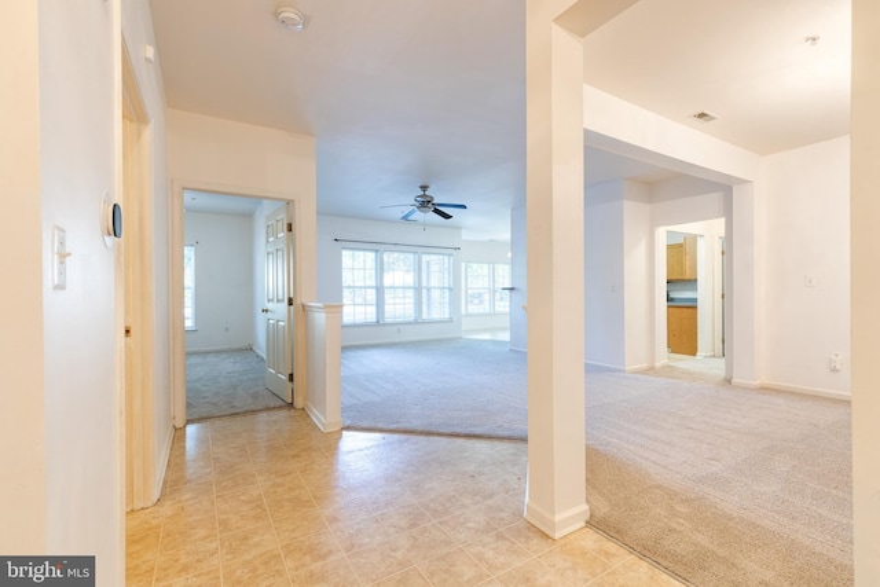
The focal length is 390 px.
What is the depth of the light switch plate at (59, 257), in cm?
80.4
